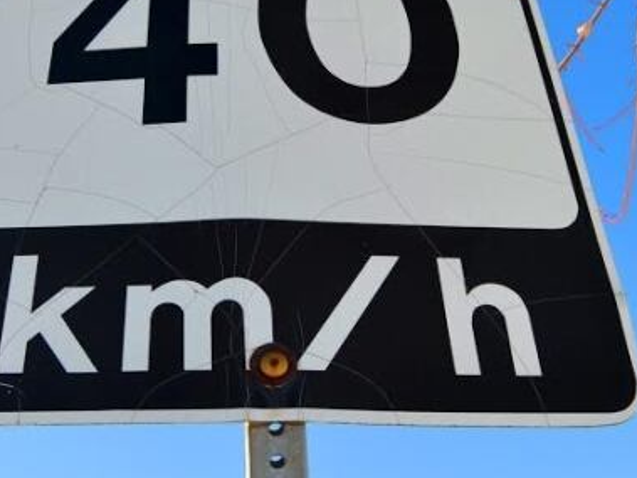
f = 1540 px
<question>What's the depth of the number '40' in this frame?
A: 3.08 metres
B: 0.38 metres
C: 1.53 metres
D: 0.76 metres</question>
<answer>C</answer>
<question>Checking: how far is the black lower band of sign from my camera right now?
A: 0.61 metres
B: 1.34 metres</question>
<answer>B</answer>
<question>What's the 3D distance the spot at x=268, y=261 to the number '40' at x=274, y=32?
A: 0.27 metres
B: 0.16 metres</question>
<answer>A</answer>
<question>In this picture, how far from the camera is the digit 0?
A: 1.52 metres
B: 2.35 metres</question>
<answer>A</answer>
